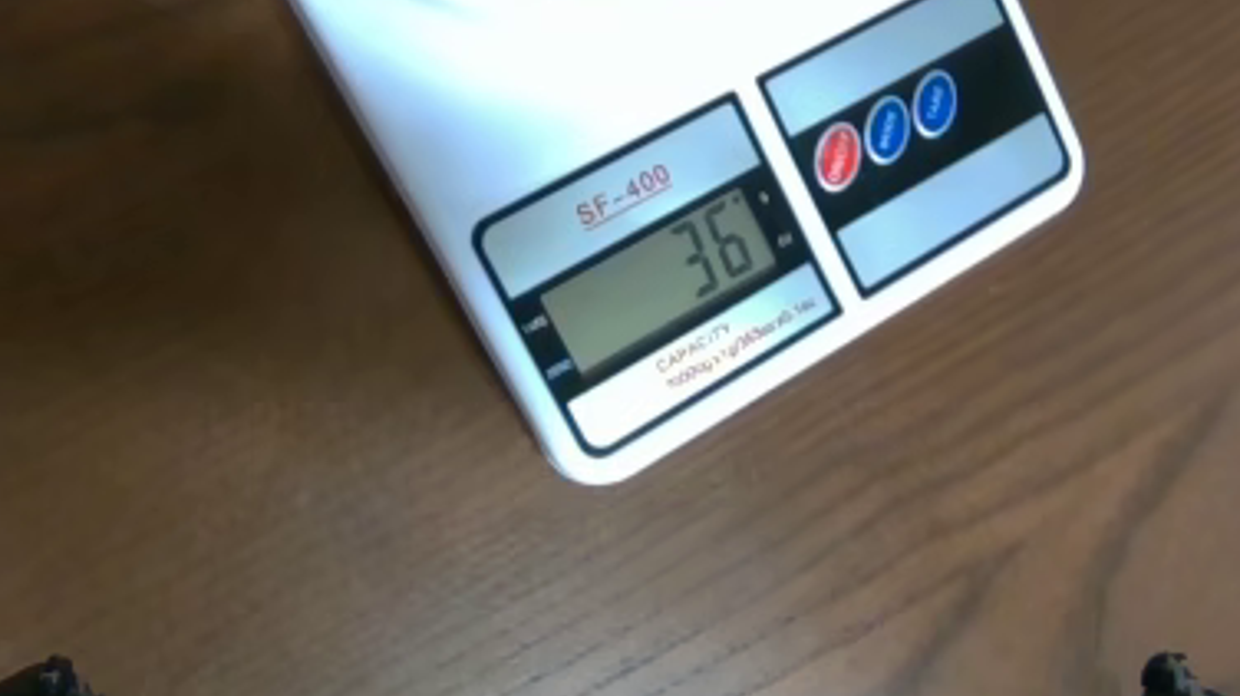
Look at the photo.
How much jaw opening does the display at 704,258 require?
18 millimetres or so.
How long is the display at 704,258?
I'd say 51 millimetres.
